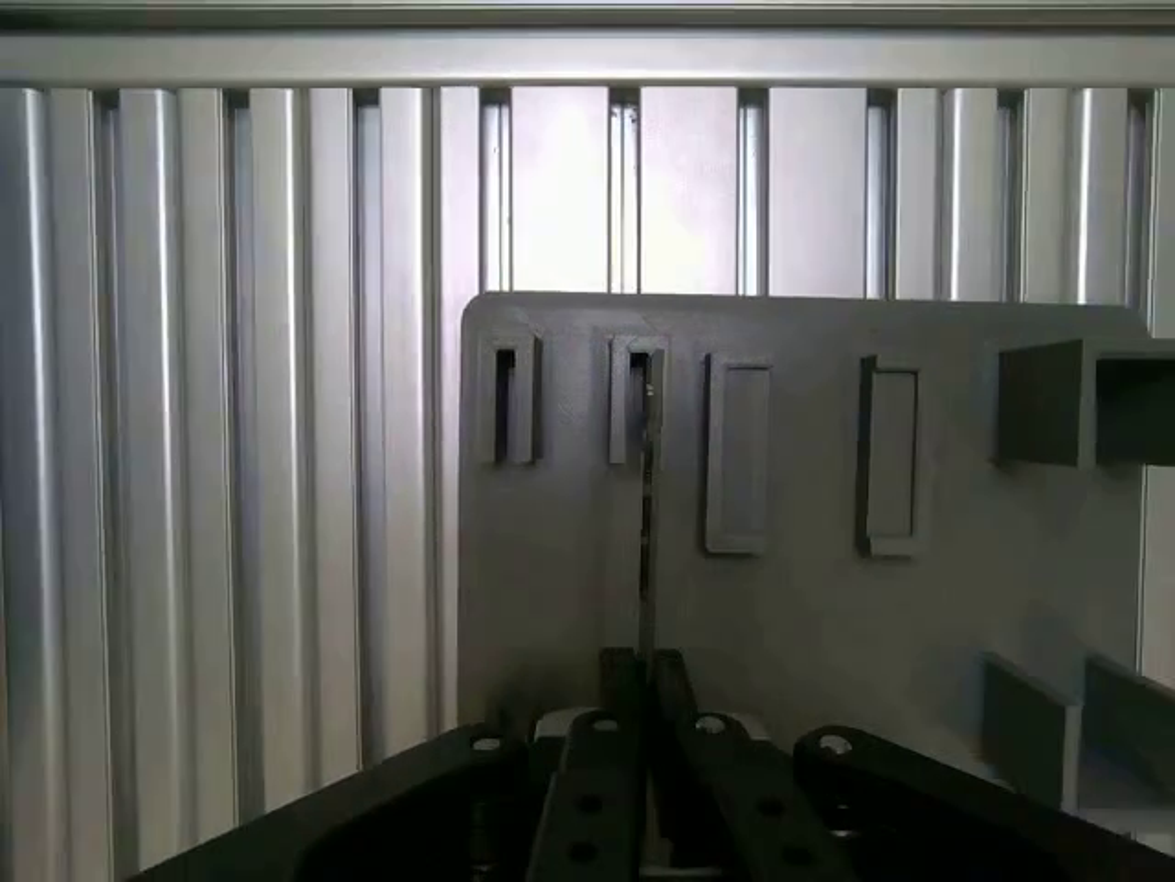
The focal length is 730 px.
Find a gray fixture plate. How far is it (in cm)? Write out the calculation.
Location: (801, 633)
Edge pixels: (461, 520), (1138, 541)
Apparent span = √((1138 − 461)² + (541 − 520)²) = 677 px
Physical span ≈ 20.6 cm
Depth = focal length × physical span ÷ apparent span = 730 × 20.6 ÷ 677 = 22.2 cm
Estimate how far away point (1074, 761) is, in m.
0.18
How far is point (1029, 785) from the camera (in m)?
0.19
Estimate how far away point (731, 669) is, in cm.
21.8
